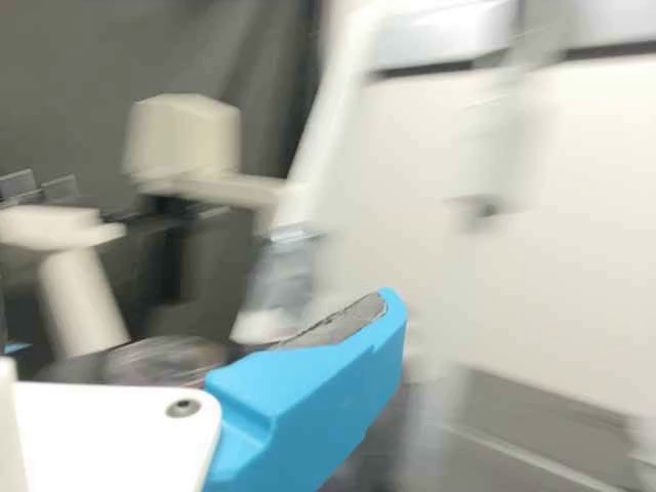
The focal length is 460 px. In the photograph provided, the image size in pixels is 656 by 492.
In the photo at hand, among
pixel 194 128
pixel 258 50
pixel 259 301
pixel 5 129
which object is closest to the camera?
pixel 259 301

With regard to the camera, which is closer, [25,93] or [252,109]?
[25,93]

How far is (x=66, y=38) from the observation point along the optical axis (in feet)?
2.556

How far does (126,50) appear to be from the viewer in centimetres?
85.5

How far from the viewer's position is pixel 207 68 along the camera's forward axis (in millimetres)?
969

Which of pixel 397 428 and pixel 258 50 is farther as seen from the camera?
pixel 258 50

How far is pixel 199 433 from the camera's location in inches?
2.43

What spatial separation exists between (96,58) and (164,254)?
0.559m

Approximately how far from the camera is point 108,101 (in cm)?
83.9

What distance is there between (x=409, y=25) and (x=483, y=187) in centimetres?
17.5

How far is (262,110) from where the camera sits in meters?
1.081

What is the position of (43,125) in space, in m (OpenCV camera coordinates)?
(-0.472, -0.199, 0.771)

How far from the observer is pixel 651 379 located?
513 mm

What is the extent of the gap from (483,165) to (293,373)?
195 mm

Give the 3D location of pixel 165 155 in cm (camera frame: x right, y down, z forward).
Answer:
(-14.9, -8.3, 42.5)

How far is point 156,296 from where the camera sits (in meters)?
0.455

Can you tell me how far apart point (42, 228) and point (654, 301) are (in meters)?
0.689

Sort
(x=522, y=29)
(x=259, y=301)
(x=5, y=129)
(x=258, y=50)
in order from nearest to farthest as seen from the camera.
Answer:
(x=522, y=29) → (x=259, y=301) → (x=5, y=129) → (x=258, y=50)

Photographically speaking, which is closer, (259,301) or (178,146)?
(259,301)

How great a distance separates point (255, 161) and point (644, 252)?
0.808 m

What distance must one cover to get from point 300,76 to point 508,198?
903 millimetres

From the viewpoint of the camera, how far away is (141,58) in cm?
87.6

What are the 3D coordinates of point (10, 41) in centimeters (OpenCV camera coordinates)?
(-49.6, -31.9, 72.0)
